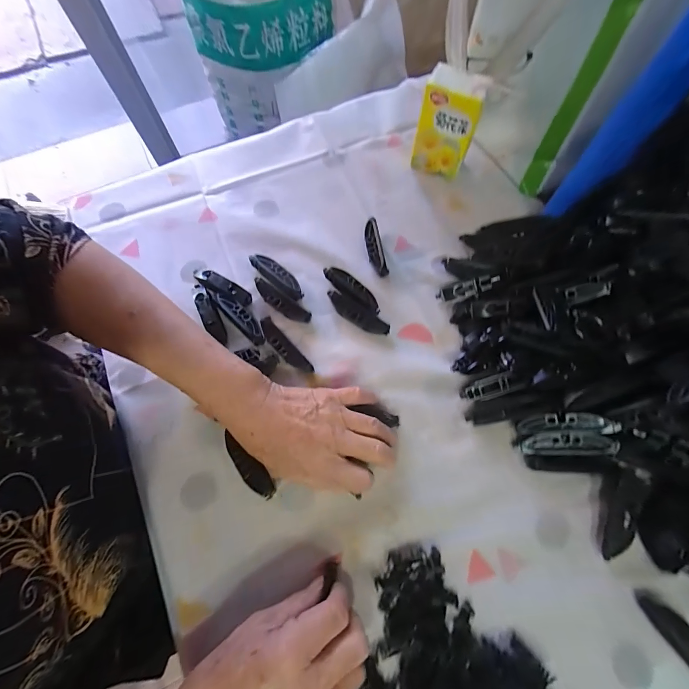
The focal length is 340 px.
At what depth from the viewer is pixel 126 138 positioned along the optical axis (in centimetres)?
127.6

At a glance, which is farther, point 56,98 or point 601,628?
point 56,98

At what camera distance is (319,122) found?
489 millimetres

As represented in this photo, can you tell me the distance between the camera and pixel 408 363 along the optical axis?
0.368 m

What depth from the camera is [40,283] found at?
253mm

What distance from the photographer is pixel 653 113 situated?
29.7cm

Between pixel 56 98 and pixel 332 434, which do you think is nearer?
pixel 332 434

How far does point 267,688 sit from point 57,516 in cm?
19.1

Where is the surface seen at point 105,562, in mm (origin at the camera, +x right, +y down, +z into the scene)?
(-204, 186, 287)

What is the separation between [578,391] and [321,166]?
0.411 m

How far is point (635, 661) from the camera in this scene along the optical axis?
274mm

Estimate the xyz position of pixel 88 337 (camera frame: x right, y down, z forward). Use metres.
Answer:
(-0.223, -0.006, 0.294)

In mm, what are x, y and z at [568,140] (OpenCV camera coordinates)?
(263, -240, 396)

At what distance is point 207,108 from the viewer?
4.523 feet

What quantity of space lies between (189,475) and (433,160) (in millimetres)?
470

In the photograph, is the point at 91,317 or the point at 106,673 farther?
the point at 106,673

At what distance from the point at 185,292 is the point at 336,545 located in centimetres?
31.8

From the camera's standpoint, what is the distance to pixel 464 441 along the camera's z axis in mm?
337

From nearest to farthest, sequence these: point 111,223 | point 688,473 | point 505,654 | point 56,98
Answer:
1. point 505,654
2. point 688,473
3. point 111,223
4. point 56,98

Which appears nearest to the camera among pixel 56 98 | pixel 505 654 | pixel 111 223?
pixel 505 654

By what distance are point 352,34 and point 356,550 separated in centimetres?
88.5

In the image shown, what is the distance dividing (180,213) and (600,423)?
51.7 centimetres

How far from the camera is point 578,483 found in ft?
1.058
